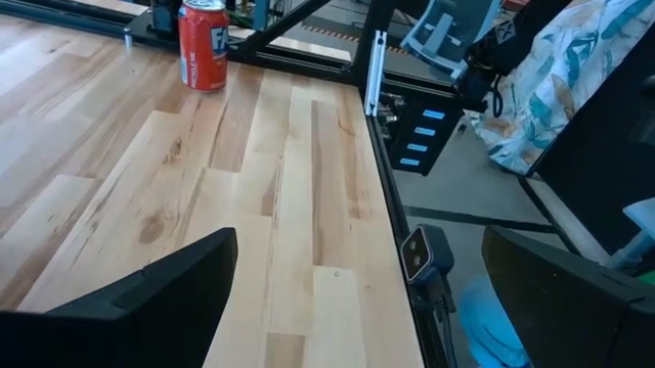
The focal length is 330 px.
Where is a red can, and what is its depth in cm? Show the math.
Position in the image: (203, 20)
Opposite edges: (180, 45), (227, 45)
Span in the image = 227 - 180 = 47 px
Physical span: about 6.5 cm
Depth = focal length * physical span / span in the image = 330 * 6.5 / 47 = 45.6 cm
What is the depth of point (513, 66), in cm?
65.2
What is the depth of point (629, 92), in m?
1.759
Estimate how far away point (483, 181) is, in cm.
219.4
